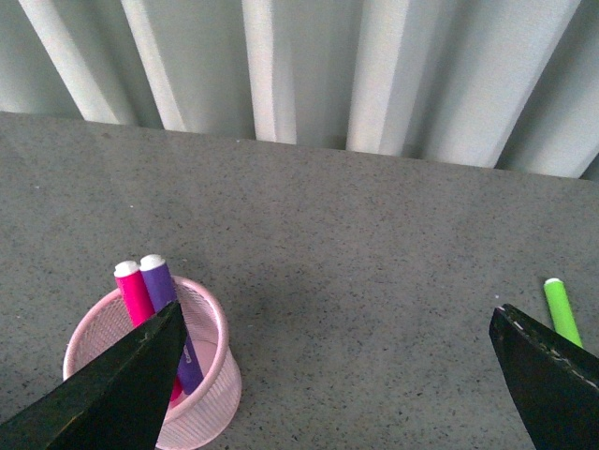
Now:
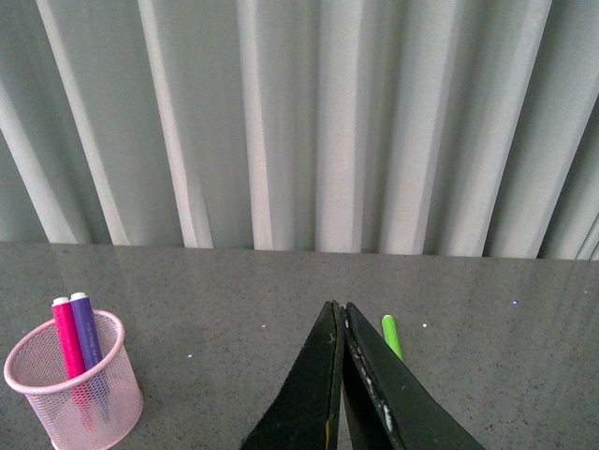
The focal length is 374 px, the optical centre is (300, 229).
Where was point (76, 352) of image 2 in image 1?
hidden
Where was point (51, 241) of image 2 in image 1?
[86, 118]
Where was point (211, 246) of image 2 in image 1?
[292, 141]
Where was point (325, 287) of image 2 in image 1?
[455, 219]
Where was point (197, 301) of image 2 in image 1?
[286, 227]
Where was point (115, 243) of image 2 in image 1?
[168, 127]
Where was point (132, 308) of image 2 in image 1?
[204, 231]
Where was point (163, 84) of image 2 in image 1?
out of view
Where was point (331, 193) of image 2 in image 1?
[484, 83]
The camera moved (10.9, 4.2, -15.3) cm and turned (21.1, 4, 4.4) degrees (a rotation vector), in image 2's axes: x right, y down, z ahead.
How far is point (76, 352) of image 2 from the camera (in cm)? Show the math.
Same point in image 1: hidden, so can't triangulate
Depth ≈ 32.8 cm
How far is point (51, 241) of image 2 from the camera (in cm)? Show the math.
Same point in image 1: (86, 118)
Lens distortion: small
With the camera's turn undone = (86, 118) rotated by (-21.1, -4, -4.4) degrees = (55, 275)
Shift in y = 275 − 241 = 34 px
Pixels from centre = 275 − 229 = 46 px
Depth = (focal length × move down − pixels from centre × move ahead) ÷ shift = (374 × 4.2 − 46 × (-15.3)) ÷ 34 = (1570.8 − (-703.8)) ÷ 34 = 2274.6 ÷ 34 = 66.9 cm
